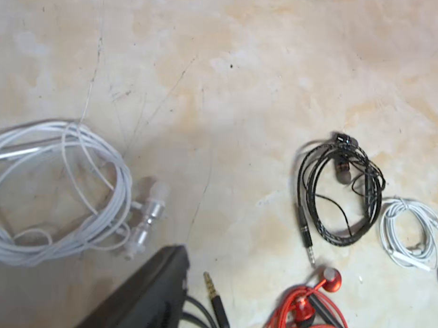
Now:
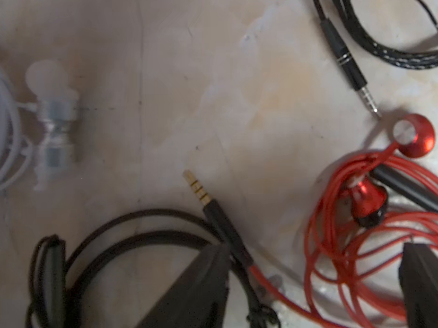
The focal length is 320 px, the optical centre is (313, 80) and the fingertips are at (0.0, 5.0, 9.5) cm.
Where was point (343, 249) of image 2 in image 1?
out of view
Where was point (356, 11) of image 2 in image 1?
[316, 207]
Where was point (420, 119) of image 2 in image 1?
[336, 270]
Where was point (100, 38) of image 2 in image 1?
[184, 177]
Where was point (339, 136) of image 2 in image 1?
[293, 273]
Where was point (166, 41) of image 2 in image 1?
[219, 191]
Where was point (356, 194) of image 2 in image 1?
[299, 305]
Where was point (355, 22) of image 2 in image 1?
[315, 212]
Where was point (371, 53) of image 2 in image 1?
[317, 229]
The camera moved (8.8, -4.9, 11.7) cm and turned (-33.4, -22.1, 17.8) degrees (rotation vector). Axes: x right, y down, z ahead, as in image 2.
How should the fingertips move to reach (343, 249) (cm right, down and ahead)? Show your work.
In image 1: out of view, so can't triangulate
Depth by eye ≈ 12.2 cm
Right of the camera ≈ 1.1 cm
Down from the camera ≈ 6.0 cm
Offset = (right, down, depth) - fingertips = (1.1, 6.0, 12.2) - (0.0, 5.0, 9.5) = (1.1, 1.0, 2.7) cm
Would the fingertips close on that exact spot? no
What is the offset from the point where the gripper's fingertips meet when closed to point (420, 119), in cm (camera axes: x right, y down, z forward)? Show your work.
In image 1: (336, 270)
Lens distortion: small, but non-square pixels can throw off triangulation
Depth by eye ≈ 11.5 cm
Right of the camera = (x - centre x) × depth / focal length = (420 - 313) × 11.5 / 320 = 3.8 cm
Down from the camera = (y - centre y) × depth / focal length = (119 - 80) × 11.5 / 320 = 1.4 cm
Offset = (right, down, depth) - fingertips = (3.8, 1.4, 11.5) - (0.0, 5.0, 9.5) = (3.8, -3.6, 2.0) cm
Would the fingertips close on that exact spot? no
